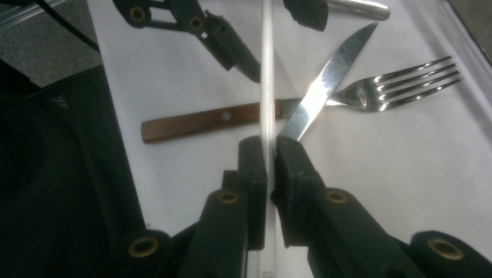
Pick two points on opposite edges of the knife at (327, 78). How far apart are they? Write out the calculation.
Physical size ≈ 1.4 cm
Edges: (320, 73), (337, 85)
Size in the image = sqrt((337 - 320)^2 + (85 - 73)^2) = 21 px
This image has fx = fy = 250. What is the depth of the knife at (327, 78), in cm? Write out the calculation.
Distance = focal length * physical size / size in the image = 250 * 1.4 / 21 = 16.7 cm
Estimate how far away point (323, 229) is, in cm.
6.2
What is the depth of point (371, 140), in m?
0.163
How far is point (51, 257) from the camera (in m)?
0.196
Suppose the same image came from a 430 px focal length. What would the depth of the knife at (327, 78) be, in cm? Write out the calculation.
Distance = focal length * physical size / size in the image = 430 * 1.4 / 21 = 28.7 cm
